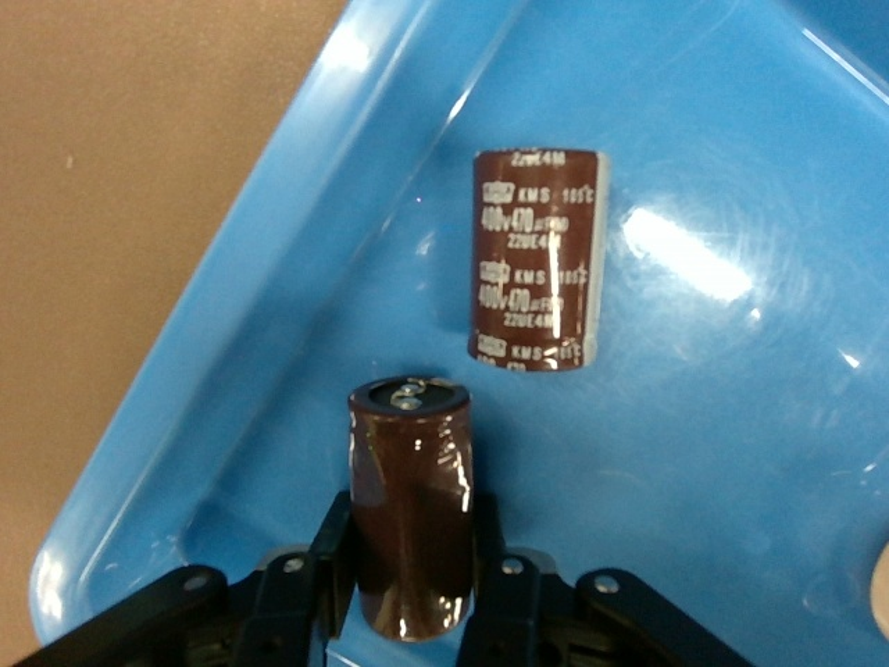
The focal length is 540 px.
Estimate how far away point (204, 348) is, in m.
0.11
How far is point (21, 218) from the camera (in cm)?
14.0
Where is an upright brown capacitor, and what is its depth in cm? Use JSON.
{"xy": [410, 466], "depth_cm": 12.1}
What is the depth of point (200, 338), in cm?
11.4
